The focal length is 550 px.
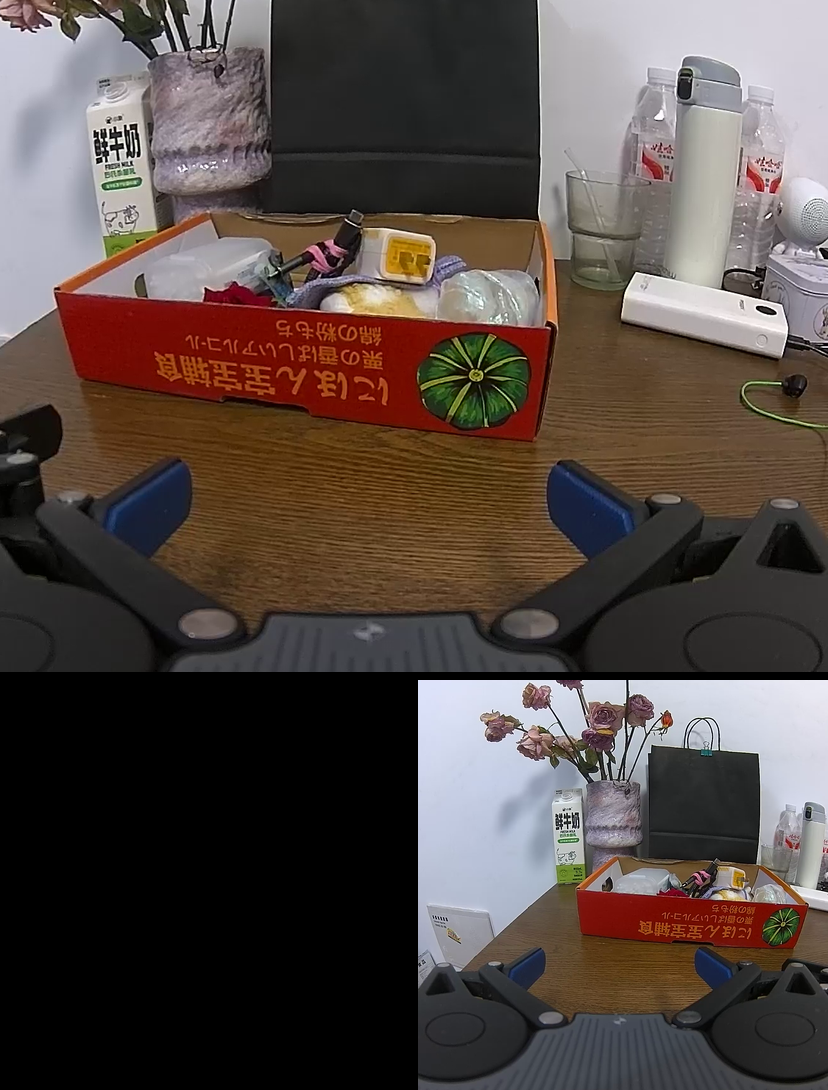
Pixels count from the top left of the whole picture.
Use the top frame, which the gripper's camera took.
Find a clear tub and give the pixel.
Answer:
(205, 268)

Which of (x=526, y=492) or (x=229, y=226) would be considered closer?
(x=526, y=492)

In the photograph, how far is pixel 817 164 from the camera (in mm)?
530

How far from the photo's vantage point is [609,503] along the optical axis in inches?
4.29

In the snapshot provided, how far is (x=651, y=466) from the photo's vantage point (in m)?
0.275

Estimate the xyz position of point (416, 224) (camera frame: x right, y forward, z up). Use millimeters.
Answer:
(3, 485, 100)

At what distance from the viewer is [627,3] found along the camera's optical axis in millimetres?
492

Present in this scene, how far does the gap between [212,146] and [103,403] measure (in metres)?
0.282

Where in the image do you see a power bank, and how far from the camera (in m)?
(702, 319), 0.404 m

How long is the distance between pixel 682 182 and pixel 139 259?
482 mm

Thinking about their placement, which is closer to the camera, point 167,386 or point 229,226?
point 167,386

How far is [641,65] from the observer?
0.522 meters

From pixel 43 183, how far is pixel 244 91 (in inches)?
16.21

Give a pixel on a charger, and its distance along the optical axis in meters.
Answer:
(400, 256), 0.352 meters

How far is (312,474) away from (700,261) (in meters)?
0.394

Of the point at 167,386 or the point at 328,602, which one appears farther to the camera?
the point at 167,386

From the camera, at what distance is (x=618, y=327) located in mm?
437

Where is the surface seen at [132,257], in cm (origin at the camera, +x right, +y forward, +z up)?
(-23.0, 40.3, 6.5)

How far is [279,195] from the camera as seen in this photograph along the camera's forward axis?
0.511m

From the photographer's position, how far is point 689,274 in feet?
1.528

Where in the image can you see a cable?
(330,249)
